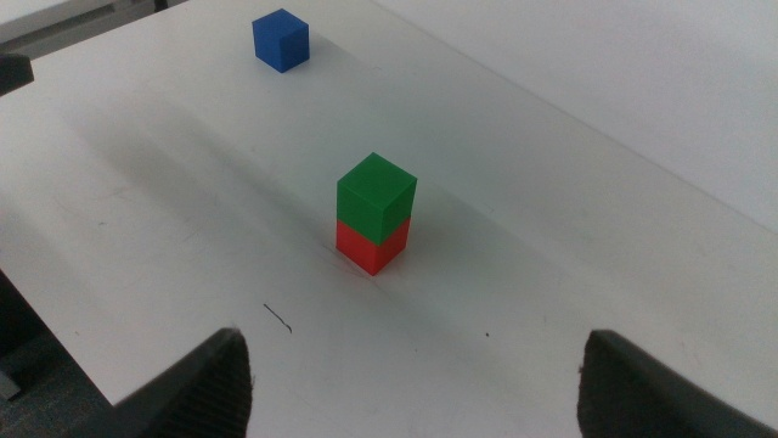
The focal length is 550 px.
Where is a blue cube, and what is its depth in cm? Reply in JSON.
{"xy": [281, 39], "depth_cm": 66.9}
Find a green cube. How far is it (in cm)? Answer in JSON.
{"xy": [377, 195], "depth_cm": 46.2}
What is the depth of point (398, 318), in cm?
50.6
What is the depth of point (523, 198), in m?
0.607
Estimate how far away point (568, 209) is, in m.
0.605
